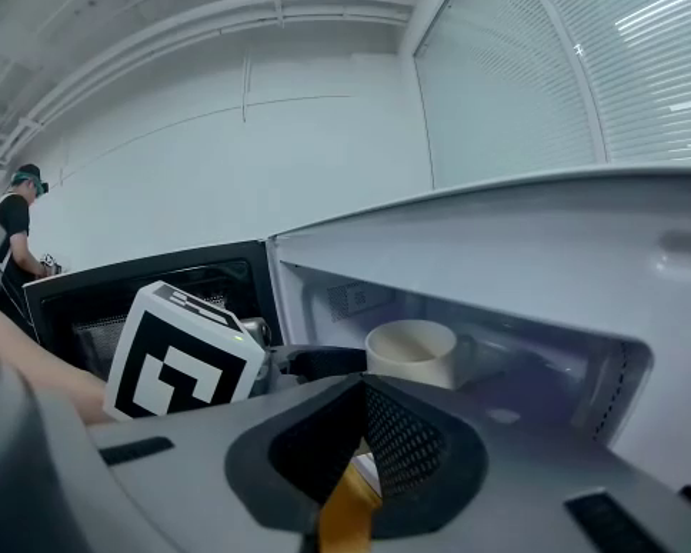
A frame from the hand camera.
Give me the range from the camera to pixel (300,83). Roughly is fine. 5 ft.
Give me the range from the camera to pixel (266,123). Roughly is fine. 5 ft.
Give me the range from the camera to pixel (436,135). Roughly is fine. 4 ft.
